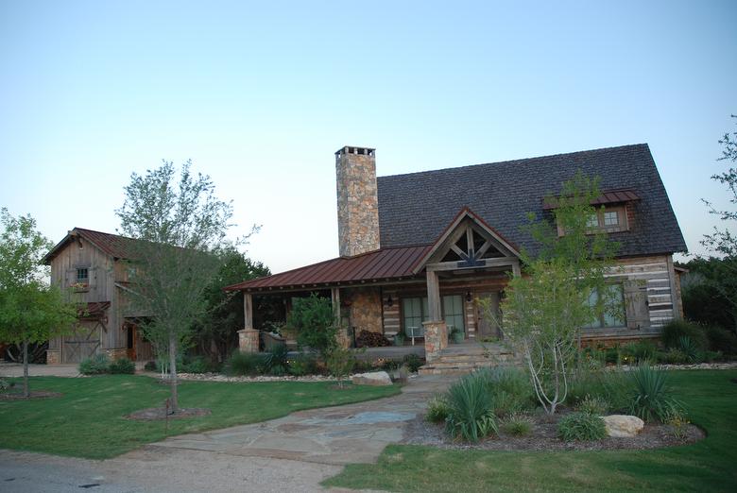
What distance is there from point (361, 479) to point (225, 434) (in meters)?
3.91

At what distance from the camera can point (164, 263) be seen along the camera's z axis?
480 inches

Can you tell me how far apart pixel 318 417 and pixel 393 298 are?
457 inches

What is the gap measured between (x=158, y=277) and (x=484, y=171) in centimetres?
1713

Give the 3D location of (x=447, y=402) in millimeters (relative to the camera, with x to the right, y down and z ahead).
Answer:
(1301, 2578, 9656)

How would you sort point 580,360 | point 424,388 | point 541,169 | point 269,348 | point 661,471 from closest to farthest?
point 661,471 < point 580,360 < point 424,388 < point 269,348 < point 541,169

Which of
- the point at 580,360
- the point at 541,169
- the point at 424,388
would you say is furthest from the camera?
the point at 541,169

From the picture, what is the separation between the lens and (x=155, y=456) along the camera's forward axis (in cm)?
851

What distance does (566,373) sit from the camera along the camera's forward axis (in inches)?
427

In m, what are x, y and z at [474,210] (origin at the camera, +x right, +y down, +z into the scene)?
(4.30, -1.47, 23.67)

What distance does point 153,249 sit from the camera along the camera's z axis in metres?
12.2

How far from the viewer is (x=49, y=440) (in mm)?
9680

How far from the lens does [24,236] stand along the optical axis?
1627 cm

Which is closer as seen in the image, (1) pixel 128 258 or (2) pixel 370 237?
(1) pixel 128 258

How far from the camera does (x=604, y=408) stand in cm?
925

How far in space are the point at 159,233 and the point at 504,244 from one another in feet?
34.0

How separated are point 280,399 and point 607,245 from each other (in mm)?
8692

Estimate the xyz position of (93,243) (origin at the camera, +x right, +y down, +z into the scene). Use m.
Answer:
(-13.34, -0.16, 28.38)

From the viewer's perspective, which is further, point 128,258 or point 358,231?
point 358,231

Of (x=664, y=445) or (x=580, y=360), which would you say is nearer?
(x=664, y=445)

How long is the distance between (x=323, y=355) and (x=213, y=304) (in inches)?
321

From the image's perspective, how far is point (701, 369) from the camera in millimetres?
14844

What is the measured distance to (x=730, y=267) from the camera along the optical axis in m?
12.5
